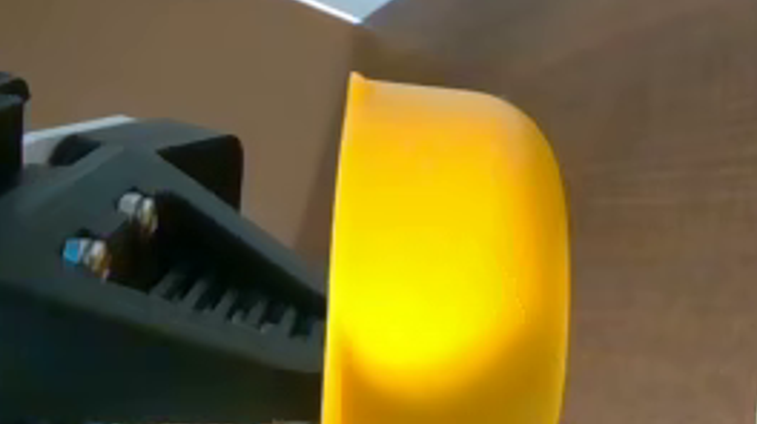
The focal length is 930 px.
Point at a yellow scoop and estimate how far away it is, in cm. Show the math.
Position in the image: (451, 227)
Edge pixels: (332, 295), (566, 308)
Size in pixels = √((566 - 332)² + (308 - 295)²) = 234 px
True size ≈ 2.8 cm
Depth = focal length × true size / size in pixels = 930 × 2.8 / 234 = 11.1 cm
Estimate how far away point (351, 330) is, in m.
0.104
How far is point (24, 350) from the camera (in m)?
0.111
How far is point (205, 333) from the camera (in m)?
0.117
